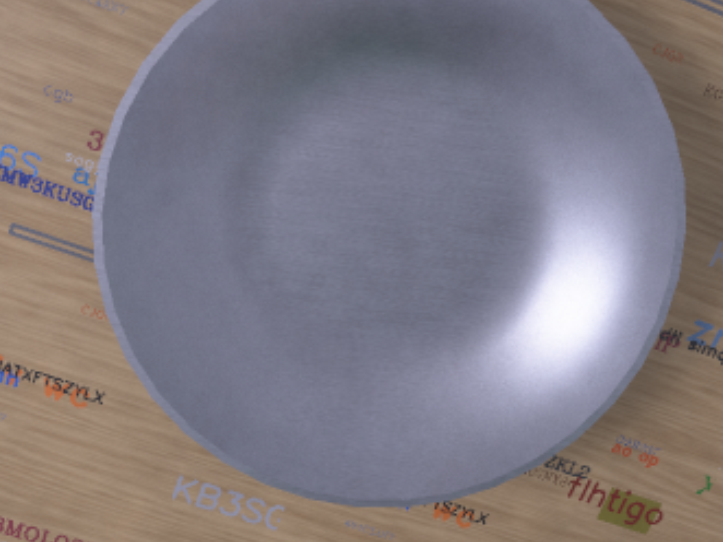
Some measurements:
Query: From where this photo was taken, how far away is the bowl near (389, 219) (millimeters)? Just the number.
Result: 294
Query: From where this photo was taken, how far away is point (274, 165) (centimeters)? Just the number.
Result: 29
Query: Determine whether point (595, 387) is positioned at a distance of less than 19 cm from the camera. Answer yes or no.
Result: no
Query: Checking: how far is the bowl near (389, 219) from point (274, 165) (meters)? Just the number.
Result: 0.04
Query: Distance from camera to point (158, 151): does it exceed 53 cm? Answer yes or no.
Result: no
